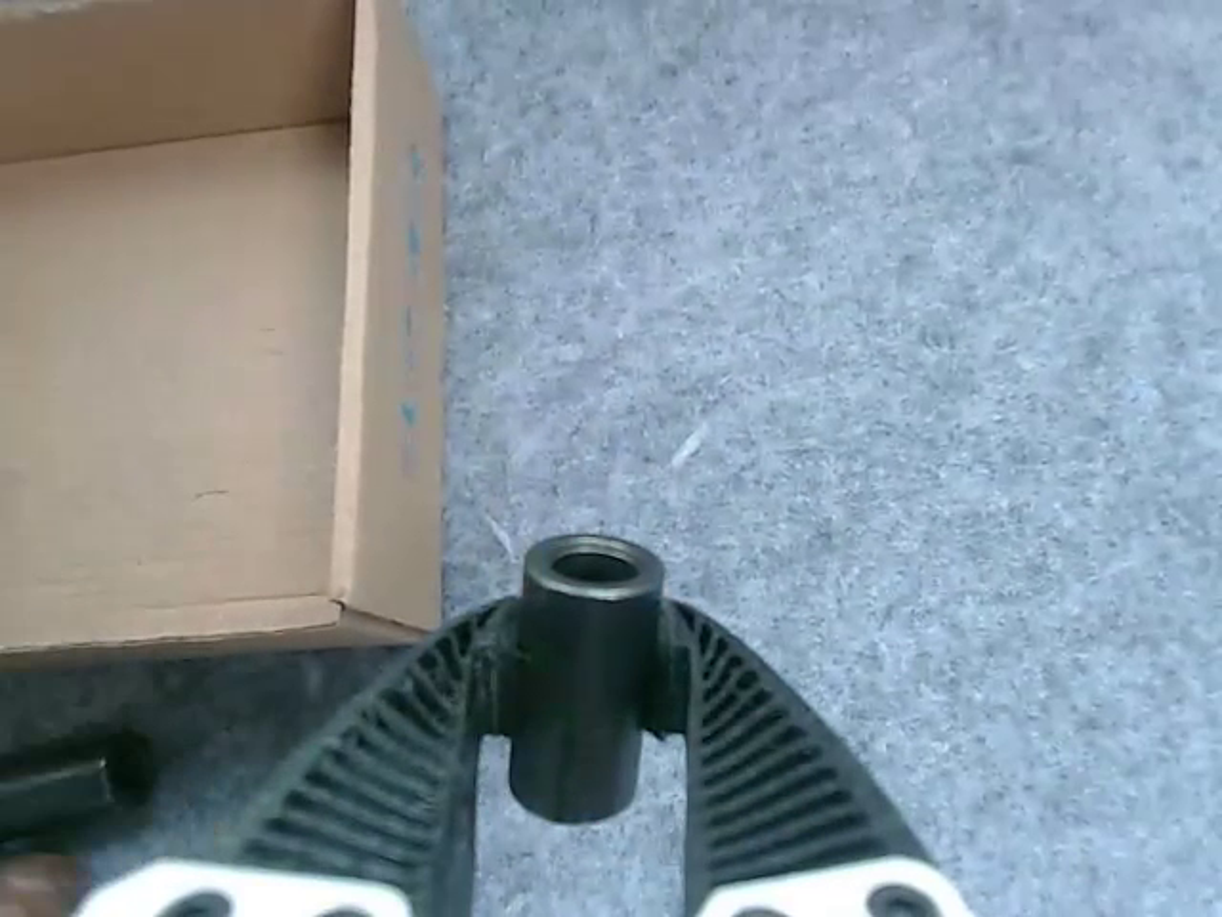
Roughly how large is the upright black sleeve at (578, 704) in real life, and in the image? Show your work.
Physical span ≈ 4.1 cm
Opposite edges: (557, 822), (610, 538)
Span in pixels = √((610 − 557)² + (822 − 538)²) = 289 px
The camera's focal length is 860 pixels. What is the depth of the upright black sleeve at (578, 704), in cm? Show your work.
Depth = focal length × physical span / span in pixels = 860 × 4.1 / 289 = 12.2 cm
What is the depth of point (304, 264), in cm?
24.0
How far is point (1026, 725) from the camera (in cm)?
19.1
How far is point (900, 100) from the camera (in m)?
0.239
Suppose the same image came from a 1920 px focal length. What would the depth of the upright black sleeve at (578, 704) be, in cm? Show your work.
Depth = focal length × physical span / span in pixels = 1920 × 4.1 / 289 = 27.2 cm
